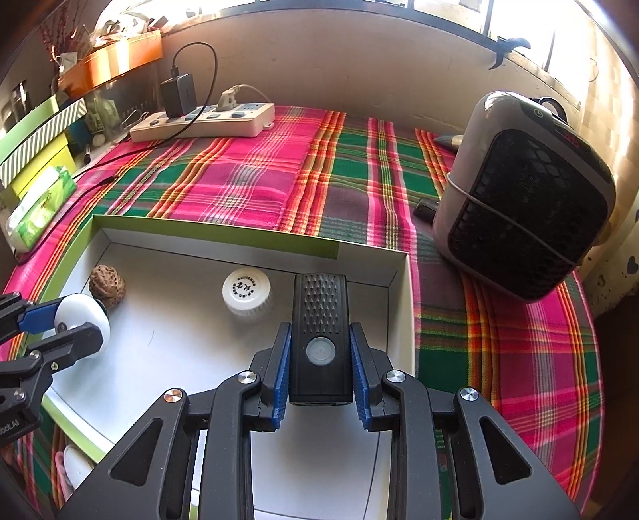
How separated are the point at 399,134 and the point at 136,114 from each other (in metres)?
0.539

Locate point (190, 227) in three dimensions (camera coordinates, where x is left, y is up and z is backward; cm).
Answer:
(7.7, 2.5, -13.4)

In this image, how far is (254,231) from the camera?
5.12 inches

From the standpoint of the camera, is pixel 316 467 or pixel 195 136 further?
pixel 195 136

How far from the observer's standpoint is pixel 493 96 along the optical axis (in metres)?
0.087

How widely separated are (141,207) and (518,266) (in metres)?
0.320

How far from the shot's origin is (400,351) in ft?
0.355

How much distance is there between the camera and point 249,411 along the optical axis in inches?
2.68

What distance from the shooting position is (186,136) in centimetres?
28.1

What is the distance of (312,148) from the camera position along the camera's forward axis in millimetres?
259

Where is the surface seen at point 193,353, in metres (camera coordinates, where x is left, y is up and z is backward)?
(0.070, -0.048, -0.121)

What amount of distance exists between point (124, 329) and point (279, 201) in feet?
0.510

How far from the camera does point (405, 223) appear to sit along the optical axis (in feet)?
0.621

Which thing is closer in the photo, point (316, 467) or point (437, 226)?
point (316, 467)

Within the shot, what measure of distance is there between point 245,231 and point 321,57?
1.307 ft

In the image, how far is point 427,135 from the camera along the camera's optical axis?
1.052 ft

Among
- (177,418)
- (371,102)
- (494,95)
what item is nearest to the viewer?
(177,418)

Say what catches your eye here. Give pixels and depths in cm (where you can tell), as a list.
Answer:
- white power strip (204, 120): 26.5 cm
- white panda-face ball (82, 316)
- green tissue pack (40, 204)
- brown walnut (107, 286): 11.5 cm
- white bottle cap (246, 292): 12.5 cm
